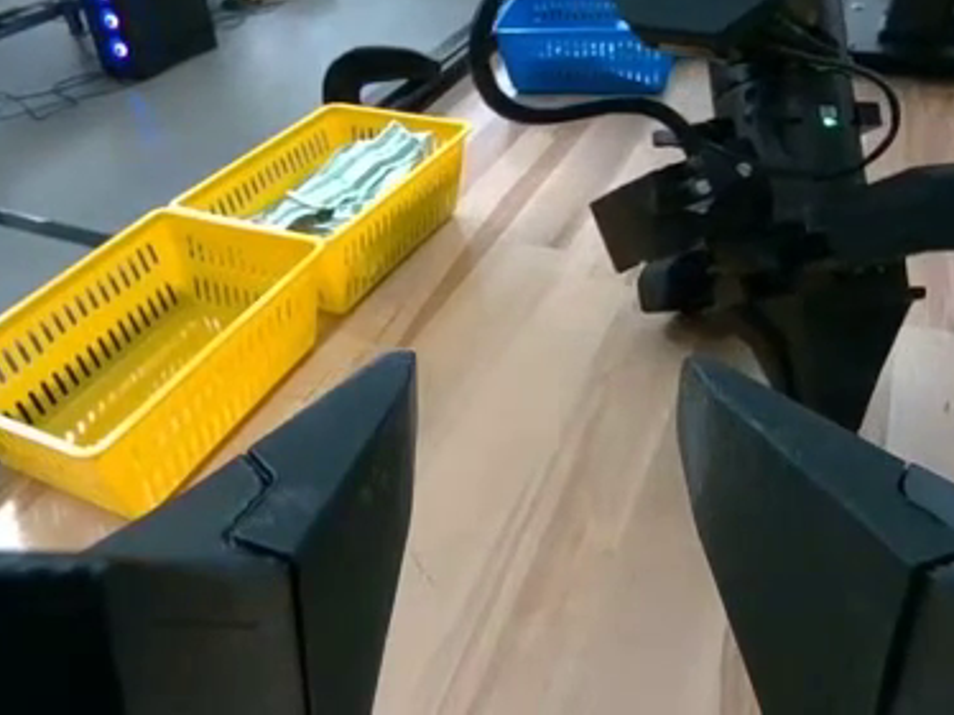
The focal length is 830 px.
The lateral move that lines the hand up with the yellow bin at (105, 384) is 20.0 cm left.
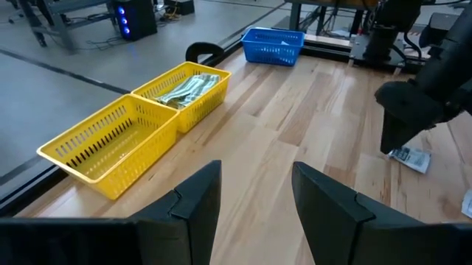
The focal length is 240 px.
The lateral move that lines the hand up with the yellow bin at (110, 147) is 21.1 cm left.
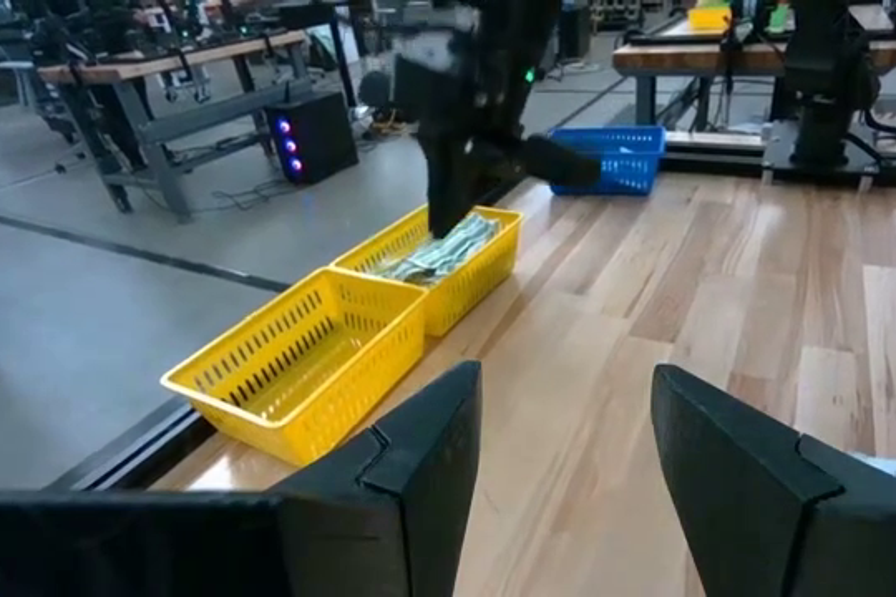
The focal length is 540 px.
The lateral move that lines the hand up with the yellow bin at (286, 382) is 19.6 cm left.
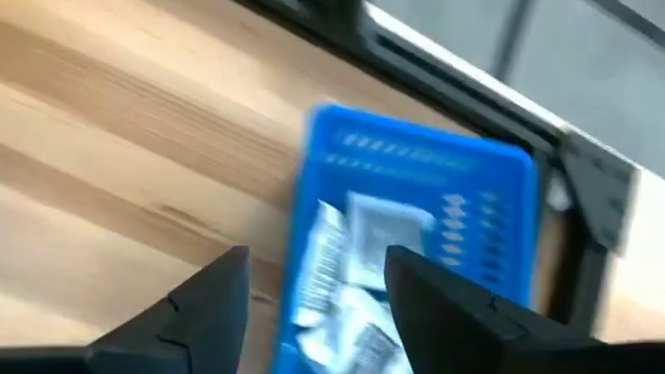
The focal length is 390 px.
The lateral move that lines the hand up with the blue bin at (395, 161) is 4.5 cm right.
